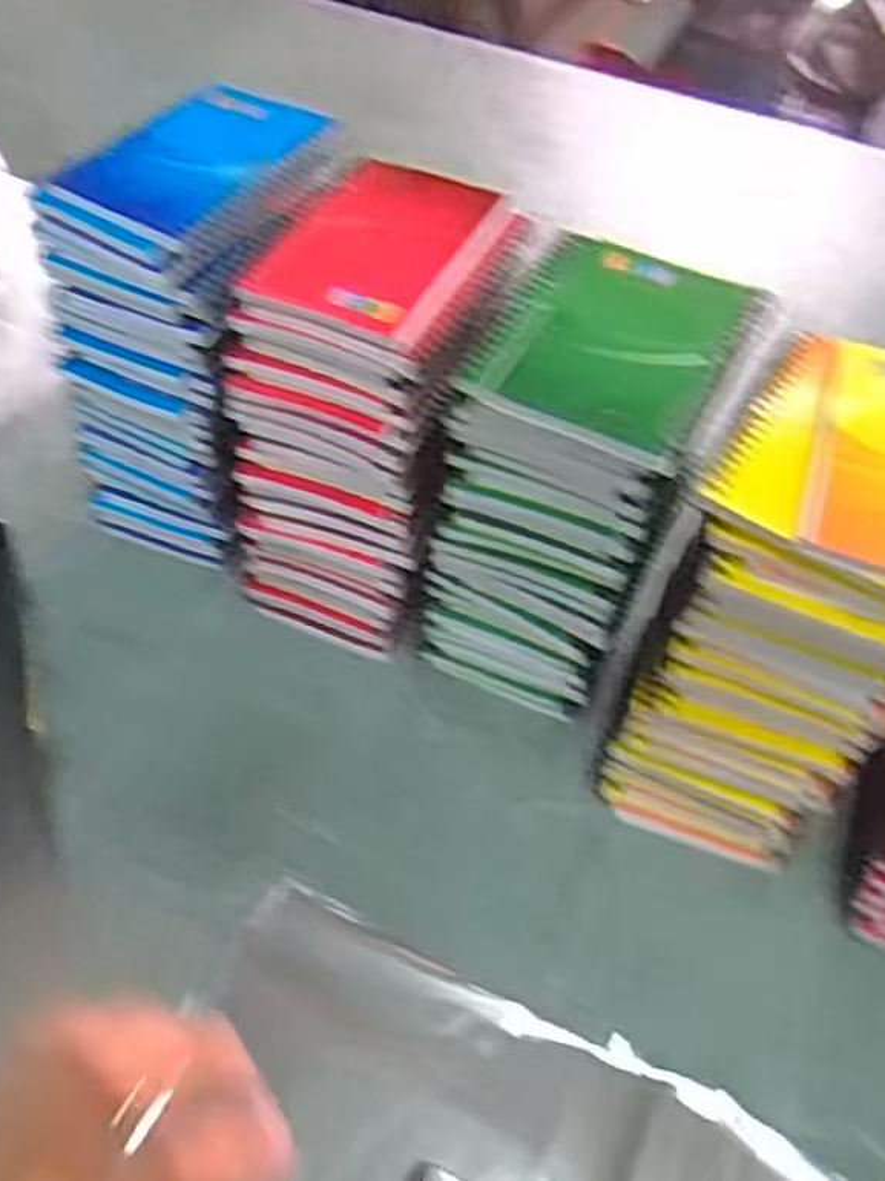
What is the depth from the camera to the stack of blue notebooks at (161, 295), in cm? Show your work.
Edge pixels: (230, 86), (118, 537)
True size across the view: about 26.6 cm
Size in pixels = sqrt((230 - 118)^2 + (537 - 86)^2) = 465 px
Focal length: about 1040 px
Distance = focal length * true size / size in pixels = 1040 * 26.6 / 465 = 59.5 cm
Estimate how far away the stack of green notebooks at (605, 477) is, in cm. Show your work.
Edge pixels: (651, 255), (461, 680)
True size across the view: about 23.6 cm
Size in pixels = sqrt((651 - 461)^2 + (680 - 255)^2) = 466 px
Distance = focal length * true size / size in pixels = 1040 * 23.6 / 466 = 52.7 cm
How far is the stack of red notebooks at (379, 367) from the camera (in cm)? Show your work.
Edge pixels: (416, 168), (270, 617)
True size across the view: about 25.4 cm
Size in pixels = sqrt((416 - 270)^2 + (617 - 168)^2) = 472 px
Distance = focal length * true size / size in pixels = 1040 * 25.4 / 472 = 56.0 cm
